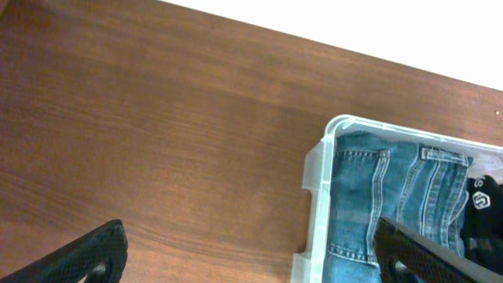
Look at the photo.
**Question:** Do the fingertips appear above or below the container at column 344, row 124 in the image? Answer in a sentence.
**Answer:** The fingertips appear below the container at column 344, row 124 in the image.

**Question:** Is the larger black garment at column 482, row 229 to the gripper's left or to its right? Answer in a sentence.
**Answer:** Relative to my fingers, the larger black garment at column 482, row 229 is on my right.

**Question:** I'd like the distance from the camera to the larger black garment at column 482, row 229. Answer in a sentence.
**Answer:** The scene depth at the larger black garment at column 482, row 229 is 34.0 centimeters.

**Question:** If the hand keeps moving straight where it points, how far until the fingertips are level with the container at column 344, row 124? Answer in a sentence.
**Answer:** The forward offset of the container at column 344, row 124 from the gripper's fingertips along the tool axis is 23.1 centimeters.

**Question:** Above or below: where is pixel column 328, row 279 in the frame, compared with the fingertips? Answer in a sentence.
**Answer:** In the frame, pixel column 328, row 279 is below the fingertips.

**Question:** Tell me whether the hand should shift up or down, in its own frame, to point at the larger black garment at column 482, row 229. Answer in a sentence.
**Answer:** For pointing at the larger black garment at column 482, row 229, the required vertical shift in the end effector's frame is down.

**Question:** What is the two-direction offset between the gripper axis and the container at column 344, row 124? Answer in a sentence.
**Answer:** To center the container at column 344, row 124 on the tool axis, the gripper moves 11.8 centimeters to the right and 5.0 centimeters down.

